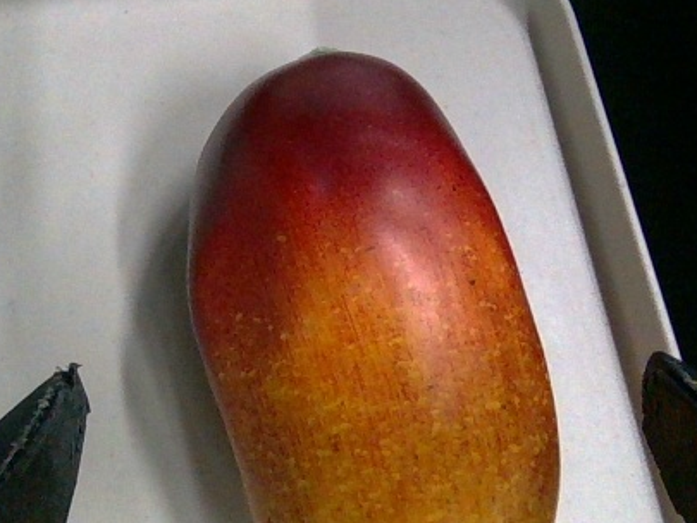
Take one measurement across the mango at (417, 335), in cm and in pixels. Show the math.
Physical span ≈ 5.5 cm
Opposite edges: (215, 396), (527, 303)
Apparent span = √((527 - 215)² + (396 - 303)²) = 326 px
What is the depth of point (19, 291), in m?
0.168
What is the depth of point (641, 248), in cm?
15.7
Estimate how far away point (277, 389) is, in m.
0.107
